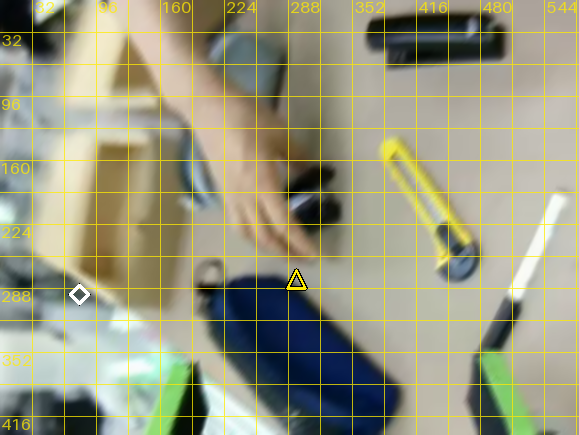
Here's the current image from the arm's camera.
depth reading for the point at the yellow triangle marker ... 50.2 centimeters
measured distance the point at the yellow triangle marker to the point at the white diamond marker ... 215.6 centimeters
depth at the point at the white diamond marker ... 232.4 centimeters
